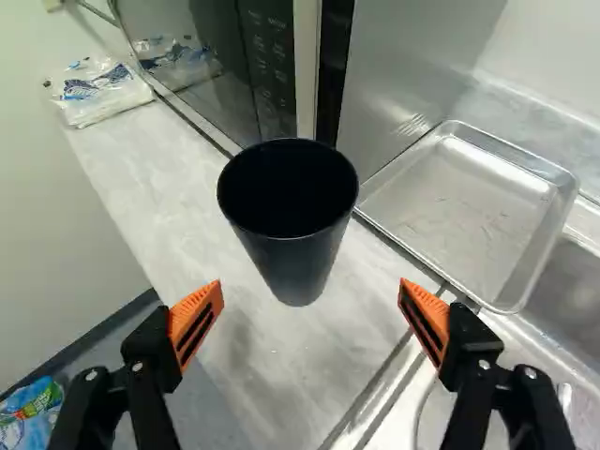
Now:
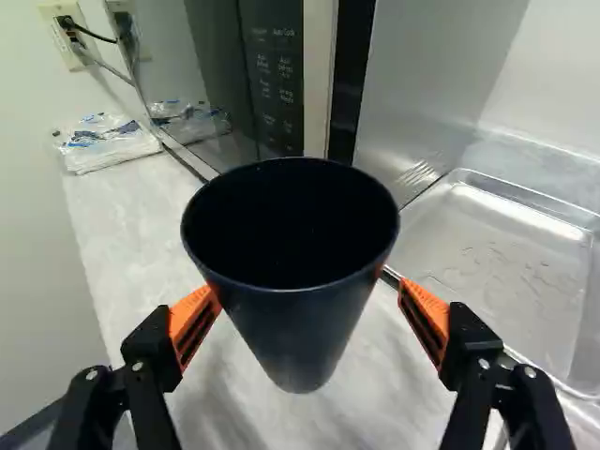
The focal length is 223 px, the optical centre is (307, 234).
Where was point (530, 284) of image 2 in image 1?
[486, 231]
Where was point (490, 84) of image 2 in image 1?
[488, 34]
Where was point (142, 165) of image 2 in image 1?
[139, 116]
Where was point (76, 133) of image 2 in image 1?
[67, 83]
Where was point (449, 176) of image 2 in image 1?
[440, 128]
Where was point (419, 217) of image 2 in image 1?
[404, 171]
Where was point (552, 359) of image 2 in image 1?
[486, 287]
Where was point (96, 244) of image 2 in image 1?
[117, 198]
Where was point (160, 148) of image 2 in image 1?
[153, 96]
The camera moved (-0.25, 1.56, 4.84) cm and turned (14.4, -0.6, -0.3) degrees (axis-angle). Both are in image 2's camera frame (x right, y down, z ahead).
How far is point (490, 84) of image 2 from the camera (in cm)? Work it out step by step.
Match in image 1: (488, 34)
Lens distortion: too large to triangulate
Depth ≈ 30.9 cm
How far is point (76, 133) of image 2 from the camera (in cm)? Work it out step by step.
Match in image 1: (67, 83)
Lens distortion: too large to triangulate
Depth ≈ 43.4 cm
